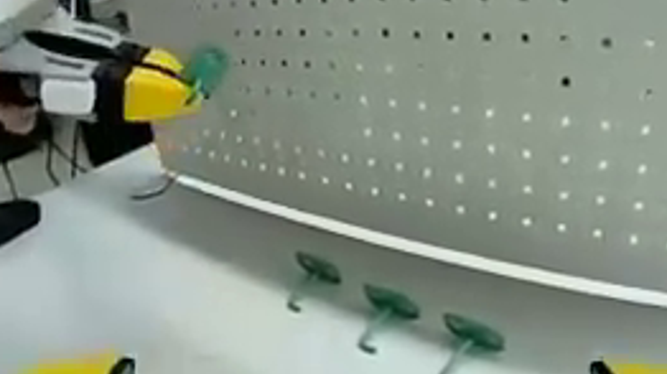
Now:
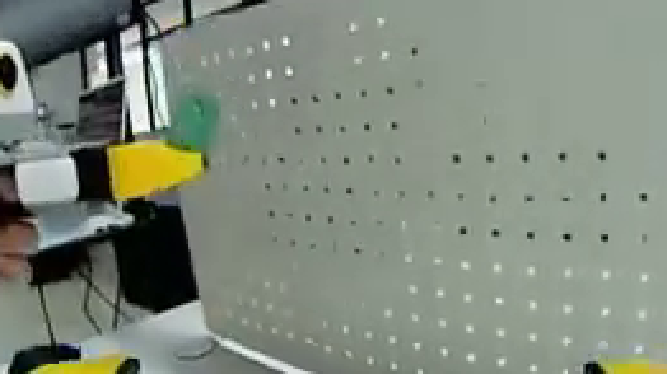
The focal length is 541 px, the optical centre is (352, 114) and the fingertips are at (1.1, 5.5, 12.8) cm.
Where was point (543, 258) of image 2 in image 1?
[502, 101]
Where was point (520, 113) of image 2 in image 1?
out of view
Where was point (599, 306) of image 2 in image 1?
[559, 153]
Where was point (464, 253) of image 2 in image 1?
[421, 94]
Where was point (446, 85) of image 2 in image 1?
out of view
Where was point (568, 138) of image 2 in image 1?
out of view
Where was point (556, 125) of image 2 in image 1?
out of view
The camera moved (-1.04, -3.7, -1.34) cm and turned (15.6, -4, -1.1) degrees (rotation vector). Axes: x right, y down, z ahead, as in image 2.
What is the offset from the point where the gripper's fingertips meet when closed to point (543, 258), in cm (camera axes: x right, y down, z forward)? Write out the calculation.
Match in image 1: (502, 101)
Lens distortion: too large to triangulate
Depth ≈ 33.4 cm
Right of the camera ≈ 12.7 cm
Down from the camera ≈ 9.6 cm
From the fingertips = (right, down, depth) - fingertips = (12.7, 9.6, 33.4) - (1.1, 5.5, 12.8) = (11.6, 4.1, 20.6) cm
Between the fingers? no
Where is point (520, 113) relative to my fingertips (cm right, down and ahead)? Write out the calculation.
Match in image 1: out of view, so can't triangulate
Depth ≈ 33.6 cm
Right of the camera ≈ 10.8 cm
Down from the camera ≈ -0.1 cm
From the fingertips = (right, down, depth) - fingertips = (10.8, -0.1, 33.6) - (1.1, 5.5, 12.8) = (9.7, -5.6, 20.8) cm
Between the fingers? no
